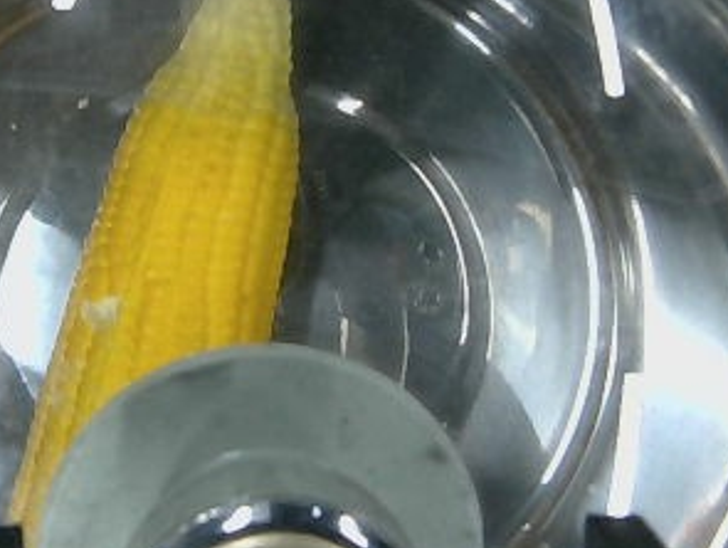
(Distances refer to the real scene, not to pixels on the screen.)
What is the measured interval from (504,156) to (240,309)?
0.081m

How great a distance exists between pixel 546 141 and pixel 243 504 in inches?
6.14

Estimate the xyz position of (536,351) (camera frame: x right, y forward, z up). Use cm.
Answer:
(4.4, 30.7, -1.9)

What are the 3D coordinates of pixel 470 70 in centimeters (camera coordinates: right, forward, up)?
(2.5, 27.5, 4.8)

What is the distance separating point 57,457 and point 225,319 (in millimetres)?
51

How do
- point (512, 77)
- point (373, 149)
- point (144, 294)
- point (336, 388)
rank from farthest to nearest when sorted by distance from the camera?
point (373, 149), point (512, 77), point (144, 294), point (336, 388)

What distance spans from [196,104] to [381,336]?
95mm

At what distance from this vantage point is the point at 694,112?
22.2 centimetres

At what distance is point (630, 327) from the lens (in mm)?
286

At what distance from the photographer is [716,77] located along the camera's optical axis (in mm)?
215

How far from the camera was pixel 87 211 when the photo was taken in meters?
0.292

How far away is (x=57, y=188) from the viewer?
29.0cm

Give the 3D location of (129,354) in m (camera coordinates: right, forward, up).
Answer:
(-0.050, 0.246, -0.017)

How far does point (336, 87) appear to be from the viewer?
0.286 metres

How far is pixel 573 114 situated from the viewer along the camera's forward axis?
0.264 metres

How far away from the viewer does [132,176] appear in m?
0.248

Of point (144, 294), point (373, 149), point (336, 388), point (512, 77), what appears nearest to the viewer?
point (336, 388)

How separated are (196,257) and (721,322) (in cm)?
10.9

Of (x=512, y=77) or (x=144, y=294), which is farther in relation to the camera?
(x=512, y=77)

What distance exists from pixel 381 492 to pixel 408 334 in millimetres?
155

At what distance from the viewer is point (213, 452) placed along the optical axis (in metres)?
0.157

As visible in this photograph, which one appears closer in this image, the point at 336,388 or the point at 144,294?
the point at 336,388
